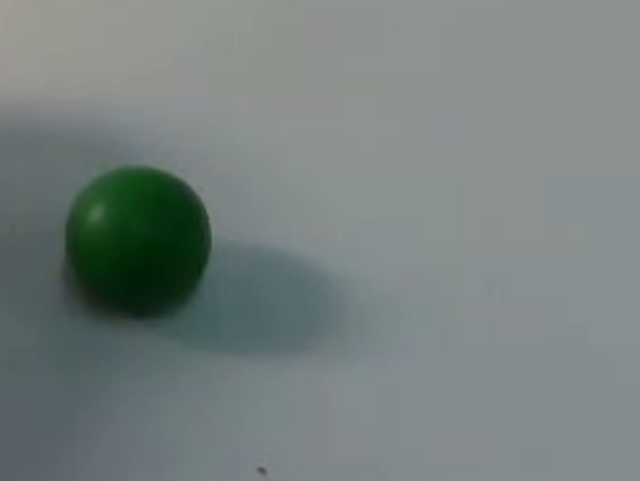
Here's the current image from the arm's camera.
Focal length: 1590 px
Q: Would the ball at 142,239 make it through a 9 cm-wide passage?
A: Yes
B: No
A: A: Yes
Q: What's the distance from my viewpoint to the ball at 142,239?
A: 79.3 cm
B: 46.5 cm
A: B: 46.5 cm
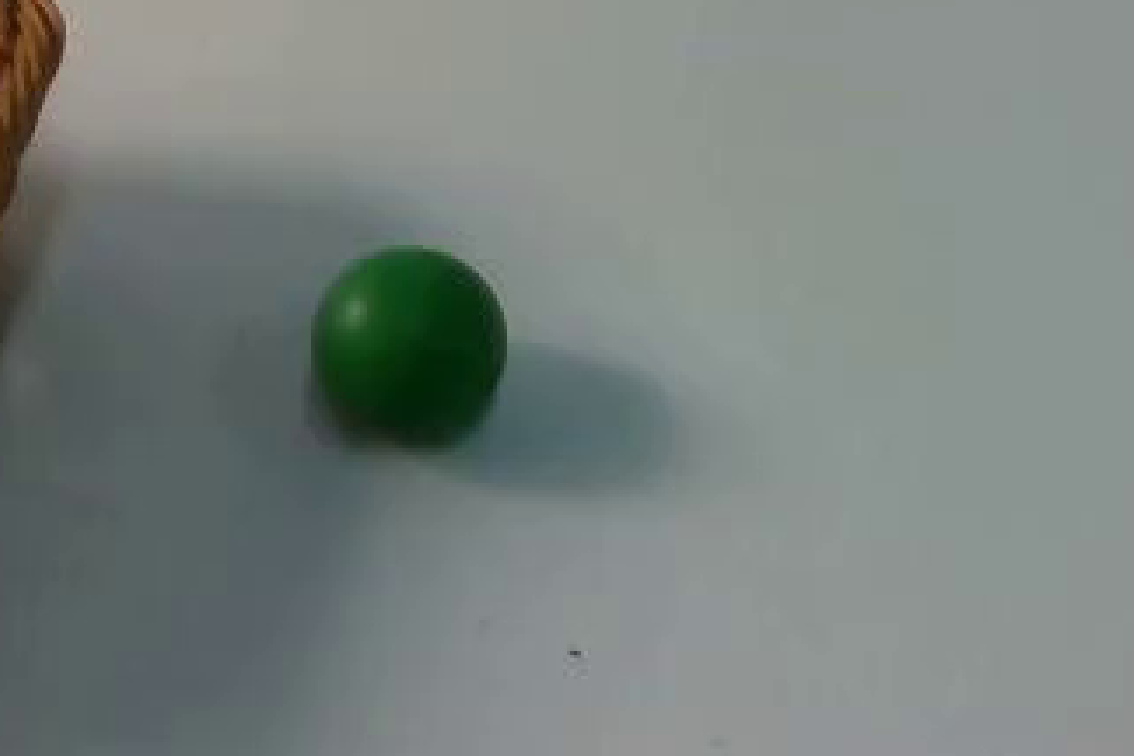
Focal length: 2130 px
Q: What's the distance from my viewpoint to the ball at 414,341?
A: 46.6 cm
B: 21.5 cm
A: A: 46.6 cm
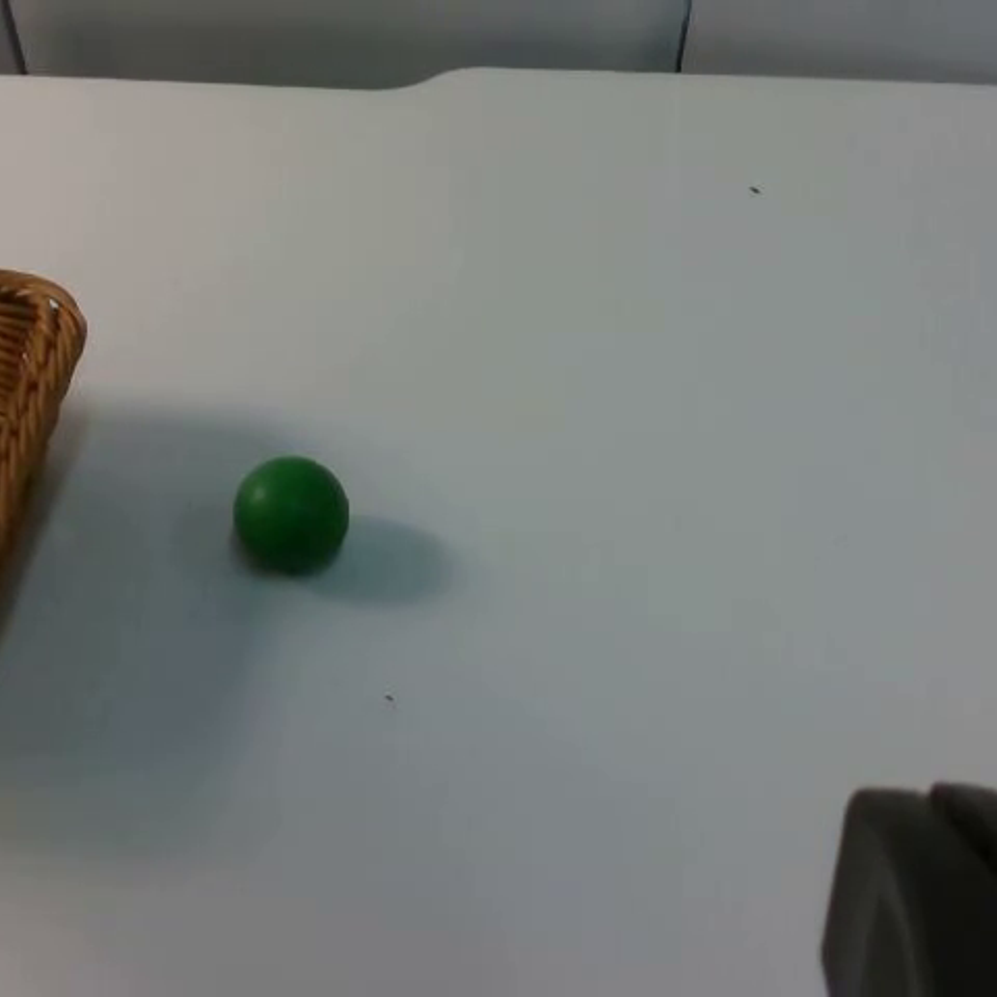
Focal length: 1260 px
Q: What's the distance from my viewpoint to the ball at 289,514?
A: 163.5 cm
B: 24.8 cm
C: 87.2 cm
D: 46.5 cm
A: D: 46.5 cm
